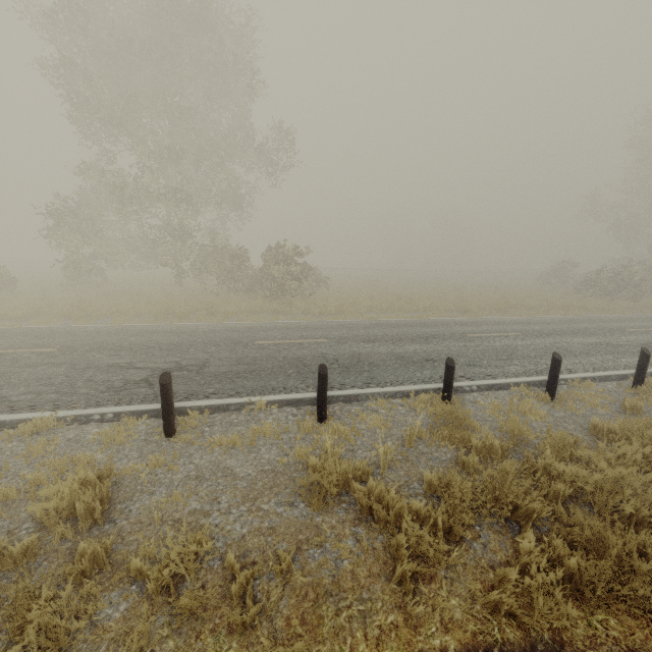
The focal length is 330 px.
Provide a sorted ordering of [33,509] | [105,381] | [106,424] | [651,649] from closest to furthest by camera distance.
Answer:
[651,649] < [33,509] < [106,424] < [105,381]

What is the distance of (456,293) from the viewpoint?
24641 mm

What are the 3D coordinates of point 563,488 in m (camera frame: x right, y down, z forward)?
(2.93, 2.00, 4.01)

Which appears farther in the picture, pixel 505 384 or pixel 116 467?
pixel 505 384

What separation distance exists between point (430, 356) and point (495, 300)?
15598 mm

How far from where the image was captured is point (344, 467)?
413 centimetres

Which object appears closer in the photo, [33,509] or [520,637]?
[520,637]

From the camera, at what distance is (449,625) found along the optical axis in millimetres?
2867

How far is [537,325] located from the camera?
13742mm

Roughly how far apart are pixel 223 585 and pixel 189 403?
142 inches

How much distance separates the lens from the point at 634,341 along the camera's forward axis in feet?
37.6

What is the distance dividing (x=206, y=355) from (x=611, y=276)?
95.3 ft

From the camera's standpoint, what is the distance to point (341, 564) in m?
3.30

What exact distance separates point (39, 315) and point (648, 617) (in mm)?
18697

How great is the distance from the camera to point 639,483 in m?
3.77

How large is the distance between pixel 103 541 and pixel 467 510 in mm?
3821

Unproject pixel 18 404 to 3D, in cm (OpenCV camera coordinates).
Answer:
(-552, 142, 586)

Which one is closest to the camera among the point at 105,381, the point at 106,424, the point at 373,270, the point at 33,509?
the point at 33,509

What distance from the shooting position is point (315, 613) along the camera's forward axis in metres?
2.92

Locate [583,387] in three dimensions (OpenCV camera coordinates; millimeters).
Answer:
(6087, 1459, 7715)

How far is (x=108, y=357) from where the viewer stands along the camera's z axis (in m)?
8.24

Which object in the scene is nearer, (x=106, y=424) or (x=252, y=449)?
(x=252, y=449)
